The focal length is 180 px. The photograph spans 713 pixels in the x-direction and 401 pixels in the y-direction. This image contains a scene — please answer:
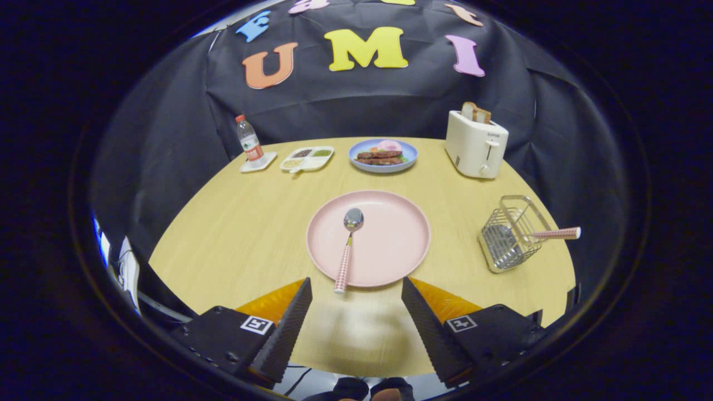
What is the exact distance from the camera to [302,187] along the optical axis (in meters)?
0.432

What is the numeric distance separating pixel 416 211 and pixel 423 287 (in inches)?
8.25

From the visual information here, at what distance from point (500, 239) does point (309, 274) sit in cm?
30.5

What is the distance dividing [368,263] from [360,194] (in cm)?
16.3

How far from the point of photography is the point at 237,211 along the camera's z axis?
0.372 m

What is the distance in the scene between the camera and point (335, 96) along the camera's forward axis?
66.3cm

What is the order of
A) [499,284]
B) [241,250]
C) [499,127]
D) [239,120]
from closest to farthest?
1. [499,284]
2. [241,250]
3. [499,127]
4. [239,120]

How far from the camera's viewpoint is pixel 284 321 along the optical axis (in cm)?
7.0

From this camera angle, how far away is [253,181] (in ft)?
1.587

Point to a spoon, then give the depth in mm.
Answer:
[347, 250], 250 mm

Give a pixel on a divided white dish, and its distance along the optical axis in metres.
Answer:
(306, 159), 0.525 metres

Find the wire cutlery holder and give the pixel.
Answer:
(509, 234)

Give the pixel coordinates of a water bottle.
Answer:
[248,142]

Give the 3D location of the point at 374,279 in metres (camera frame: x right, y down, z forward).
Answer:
(0.018, 0.118, 0.226)

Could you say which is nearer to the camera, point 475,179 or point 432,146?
point 475,179

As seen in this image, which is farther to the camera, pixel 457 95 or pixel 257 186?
pixel 457 95

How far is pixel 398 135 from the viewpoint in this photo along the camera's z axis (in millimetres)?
776

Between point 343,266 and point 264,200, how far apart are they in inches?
11.78

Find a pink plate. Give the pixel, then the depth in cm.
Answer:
(395, 245), 27.4 cm

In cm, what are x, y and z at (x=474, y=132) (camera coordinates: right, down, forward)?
(27.4, -20.0, 33.6)

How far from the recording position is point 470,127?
0.338m

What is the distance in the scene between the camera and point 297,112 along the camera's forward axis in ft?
2.354

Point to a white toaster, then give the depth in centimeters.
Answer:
(476, 143), 35.2 centimeters
